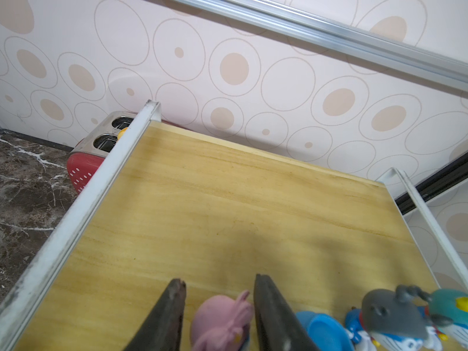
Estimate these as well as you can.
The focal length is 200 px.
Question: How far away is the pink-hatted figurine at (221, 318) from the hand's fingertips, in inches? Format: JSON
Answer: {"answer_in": 0.5}

